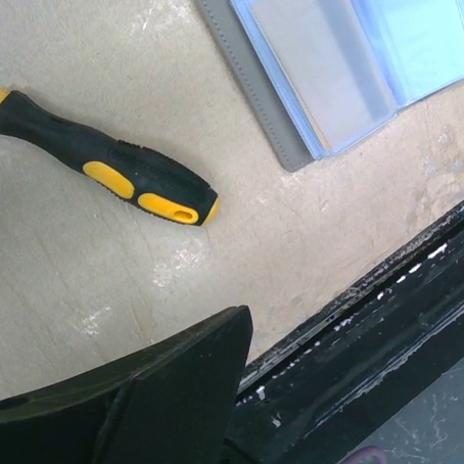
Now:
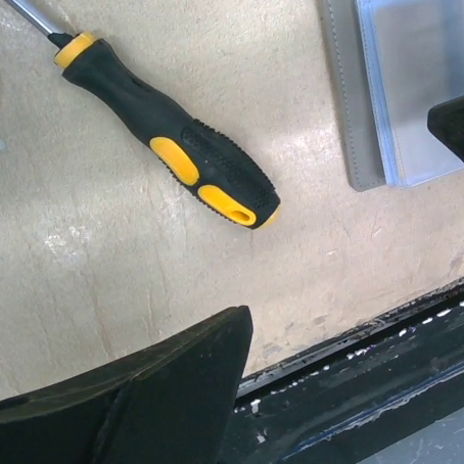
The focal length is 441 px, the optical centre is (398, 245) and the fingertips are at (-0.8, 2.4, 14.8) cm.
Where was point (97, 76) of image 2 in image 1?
[18, 121]
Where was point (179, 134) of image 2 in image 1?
[105, 155]
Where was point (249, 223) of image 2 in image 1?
[194, 220]
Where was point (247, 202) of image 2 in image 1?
[185, 202]
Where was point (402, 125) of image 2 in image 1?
[312, 102]
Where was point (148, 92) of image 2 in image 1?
[70, 126]
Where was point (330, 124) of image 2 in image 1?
[247, 117]
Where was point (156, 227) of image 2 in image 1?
[119, 246]
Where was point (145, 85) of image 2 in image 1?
[66, 121]
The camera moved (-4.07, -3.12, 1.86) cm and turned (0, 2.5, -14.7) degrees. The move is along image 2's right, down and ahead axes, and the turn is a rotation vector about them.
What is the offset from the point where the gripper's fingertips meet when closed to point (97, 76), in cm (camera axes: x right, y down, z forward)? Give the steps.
In image 1: (18, 121)
Lens distortion: small
With the camera's turn undone = (18, 121) rotated by (0, -2.5, 14.7) degrees = (30, 18)
Disparity in x = 30 − 97 = -67 px
Pixels from centre = 30 − 398 = -368 px
Depth = (focal length × move right − pixels from centre × move ahead) ÷ disparity = (441 × (-4.07) − (-368) × 1.86) ÷ (-67) = (-1794.87 − (-684.48)) ÷ (-67) = -1110.39 ÷ (-67) = 16.6 cm
Right of the camera ≈ -11.5 cm
Down from the camera ≈ -6.5 cm
From the fingertips = (right, down, depth) − fingertips = (-11.5, -6.5, 16.6) − (-0.8, 2.4, 14.8) = (-10.7, -8.9, 1.8) cm
Between the fingers? no
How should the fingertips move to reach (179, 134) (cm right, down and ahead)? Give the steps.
In image 1: (105, 155)
Lens distortion: small
With the camera's turn undone = (105, 155) rotated by (0, -2.5, 14.7) degrees = (110, 76)
Disparity in x = 110 − 179 = -69 px
Pixels from centre = 110 − 398 = -288 px
Depth = (focal length × move right − pixels from centre × move ahead) ÷ disparity = (441 × (-4.07) − (-288) × 1.86) ÷ (-69) = (-1794.87 − (-535.68)) ÷ (-69) = -1259.19 ÷ (-69) = 18.2 cm
Right of the camera = (x − centre x) × depth ÷ focal length = (179 − 398) × 18.2 ÷ 441 = -9.0 cm
Down from the camera = (y − centre y) × depth ÷ focal length = (134 − 245) × 18.2 ÷ 441 = -4.6 cm
From the fingertips = (right, down, depth) − fingertips = (-9.0, -4.6, 18.2) − (-0.8, 2.4, 14.8) = (-8.2, -7.0, 3.4) cm
Between the fingers? no
